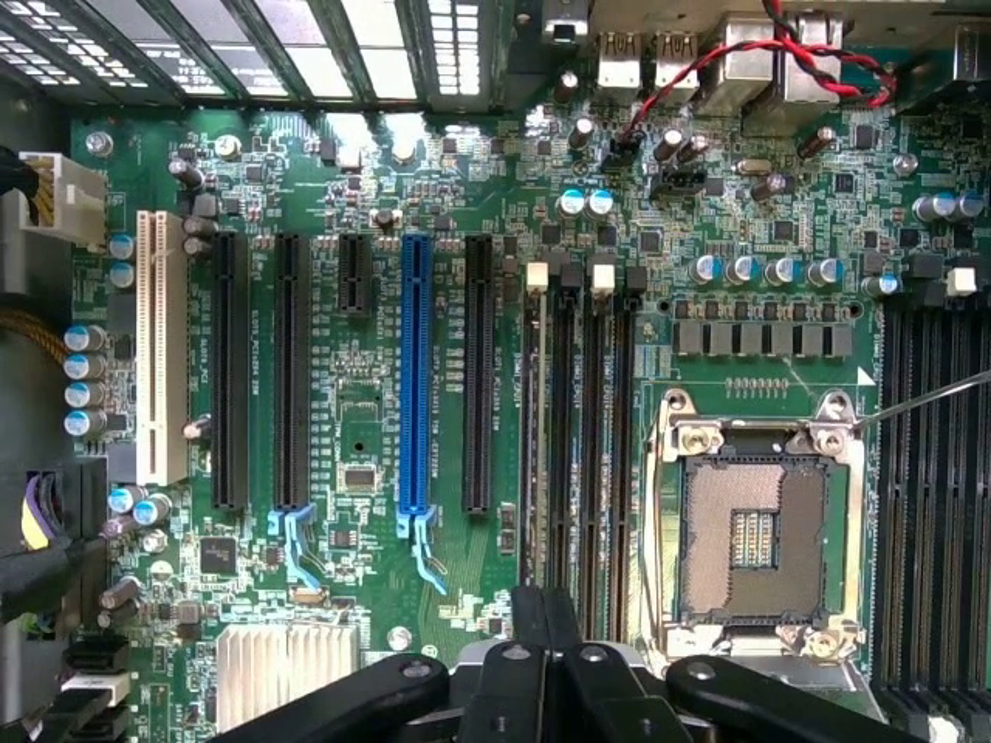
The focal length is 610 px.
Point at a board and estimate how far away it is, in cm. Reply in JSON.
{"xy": [358, 387], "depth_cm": 20.6}
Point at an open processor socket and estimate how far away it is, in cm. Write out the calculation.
Location: (753, 534)
Endpoints: (751, 653), (753, 419)
Size in pixels = √((753 − 751)² + (653 − 419)²) = 234 px
Physical size ≈ 8.1 cm
Depth = focal length × physical size / size in pixels = 610 × 8.1 / 234 = 21.1 cm
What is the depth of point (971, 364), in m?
0.208
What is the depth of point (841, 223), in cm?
20.8
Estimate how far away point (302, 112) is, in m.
0.203
